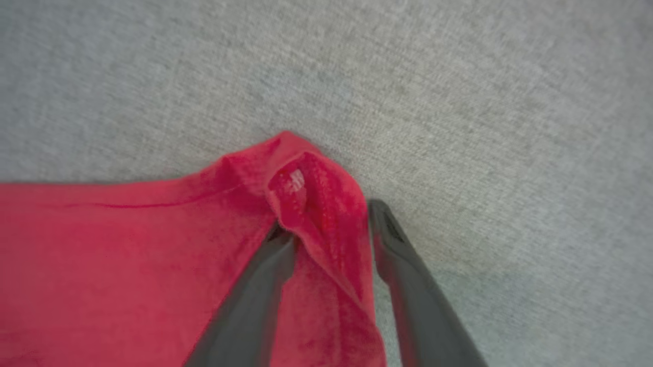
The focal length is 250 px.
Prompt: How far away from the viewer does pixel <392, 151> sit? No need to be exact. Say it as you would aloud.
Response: Ten centimetres

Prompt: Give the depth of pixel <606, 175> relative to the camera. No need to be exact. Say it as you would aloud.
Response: Nine centimetres

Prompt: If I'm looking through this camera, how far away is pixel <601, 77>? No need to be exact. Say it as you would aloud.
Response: Eight centimetres

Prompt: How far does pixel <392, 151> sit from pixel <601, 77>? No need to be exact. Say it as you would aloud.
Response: Eight centimetres

